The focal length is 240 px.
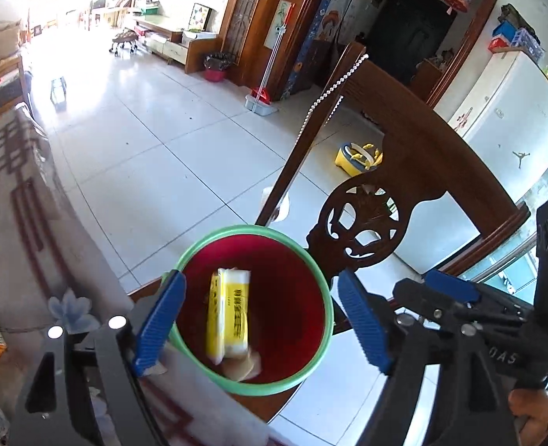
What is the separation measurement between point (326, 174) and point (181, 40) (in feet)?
6.714

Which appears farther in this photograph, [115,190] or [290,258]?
[115,190]

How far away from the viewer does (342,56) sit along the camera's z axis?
0.317 m

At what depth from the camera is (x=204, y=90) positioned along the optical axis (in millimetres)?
1838

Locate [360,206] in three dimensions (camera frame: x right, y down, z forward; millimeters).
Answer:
(161, -30, 429)

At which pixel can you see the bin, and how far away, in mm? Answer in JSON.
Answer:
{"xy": [301, 375], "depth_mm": 268}

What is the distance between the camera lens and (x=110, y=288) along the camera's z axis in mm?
198

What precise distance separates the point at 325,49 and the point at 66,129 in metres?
2.553

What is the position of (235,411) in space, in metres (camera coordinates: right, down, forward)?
(-0.035, 0.185, 0.180)

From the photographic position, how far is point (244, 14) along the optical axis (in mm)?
1561

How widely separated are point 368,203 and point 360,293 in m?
0.354

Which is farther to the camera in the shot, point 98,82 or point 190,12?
point 190,12

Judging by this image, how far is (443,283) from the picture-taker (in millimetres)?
180

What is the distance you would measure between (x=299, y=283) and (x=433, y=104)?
5.366 ft

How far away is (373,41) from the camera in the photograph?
258.1 cm

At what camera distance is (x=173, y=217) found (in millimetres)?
1091

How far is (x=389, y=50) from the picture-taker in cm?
252.8
